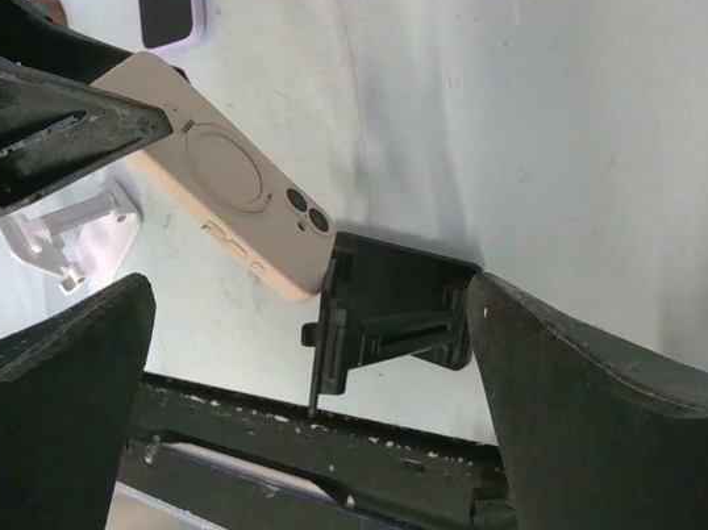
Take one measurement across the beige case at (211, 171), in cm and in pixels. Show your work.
Real size ≈ 14.7 cm
Edge pixels: (106, 74), (323, 275)
Size in the image = √((323 − 106)² + (275 − 74)²) = 296 px
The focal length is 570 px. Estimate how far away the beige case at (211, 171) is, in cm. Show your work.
Depth = focal length × real size / size in the image = 570 × 14.7 / 296 = 28.3 cm
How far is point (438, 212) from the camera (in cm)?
36.3
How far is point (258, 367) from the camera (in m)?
0.47
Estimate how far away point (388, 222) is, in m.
0.39
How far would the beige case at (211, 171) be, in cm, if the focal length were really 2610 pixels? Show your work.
Depth = focal length × real size / size in the image = 2610 × 14.7 / 296 = 129.6 cm
